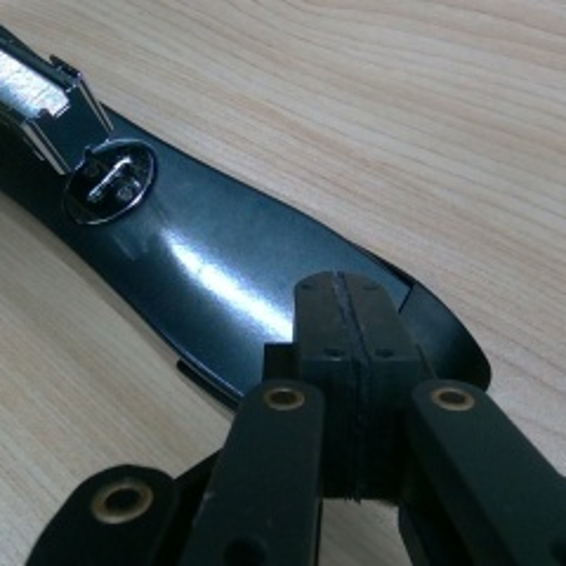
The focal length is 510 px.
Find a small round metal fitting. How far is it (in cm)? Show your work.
Pixel: (107, 187)
Endpoints: (82, 223), (139, 142)
Size in pixels = sqrt((139 - 82)^2 + (223 - 142)^2) = 99 px
Actual size ≈ 2.6 cm
Distance from the camera = focal length * actual size / size in pixels = 510 * 2.6 / 99 = 13.4 cm
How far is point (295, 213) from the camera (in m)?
0.132
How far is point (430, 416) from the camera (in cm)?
6.2
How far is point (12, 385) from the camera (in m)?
0.134
